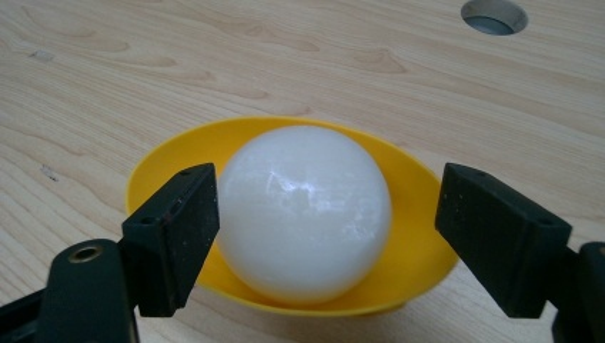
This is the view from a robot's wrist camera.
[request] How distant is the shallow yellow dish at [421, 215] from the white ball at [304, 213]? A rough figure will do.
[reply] Approx. 51 millimeters
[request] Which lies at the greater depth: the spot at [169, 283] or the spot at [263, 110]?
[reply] The spot at [263, 110]
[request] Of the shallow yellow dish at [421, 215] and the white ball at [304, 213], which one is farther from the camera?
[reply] The shallow yellow dish
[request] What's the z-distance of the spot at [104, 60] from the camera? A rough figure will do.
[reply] Approx. 247 millimeters
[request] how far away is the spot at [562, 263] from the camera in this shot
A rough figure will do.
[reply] Approx. 65 millimeters
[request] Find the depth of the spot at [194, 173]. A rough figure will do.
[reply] Approx. 86 millimeters
